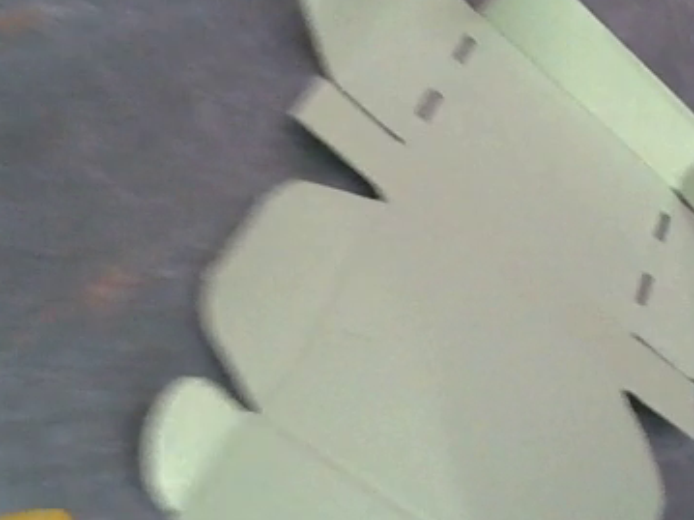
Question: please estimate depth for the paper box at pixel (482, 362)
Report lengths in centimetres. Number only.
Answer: 31.2

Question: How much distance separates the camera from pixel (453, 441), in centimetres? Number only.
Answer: 29.2

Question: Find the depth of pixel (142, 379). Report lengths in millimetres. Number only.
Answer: 250

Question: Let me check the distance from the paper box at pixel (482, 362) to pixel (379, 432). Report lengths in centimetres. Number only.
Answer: 5.8

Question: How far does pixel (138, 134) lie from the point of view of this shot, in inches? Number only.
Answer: 11.0

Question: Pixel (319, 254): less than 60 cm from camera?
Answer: yes

